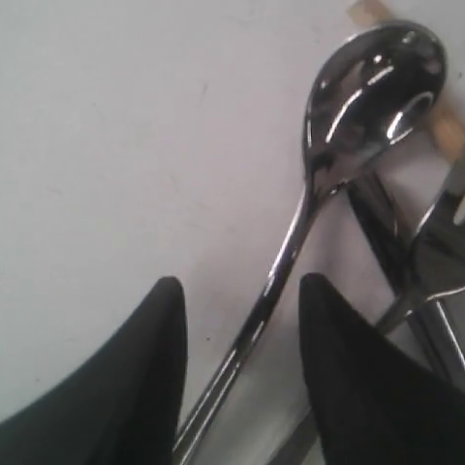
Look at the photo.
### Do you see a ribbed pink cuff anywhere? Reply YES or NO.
NO.

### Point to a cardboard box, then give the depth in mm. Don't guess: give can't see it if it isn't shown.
can't see it

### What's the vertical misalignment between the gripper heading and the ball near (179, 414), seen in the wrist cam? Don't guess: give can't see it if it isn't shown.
can't see it

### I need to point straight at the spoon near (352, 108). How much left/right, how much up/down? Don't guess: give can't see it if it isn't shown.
Right by 33 mm; up by 53 mm.

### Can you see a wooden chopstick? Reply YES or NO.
YES.

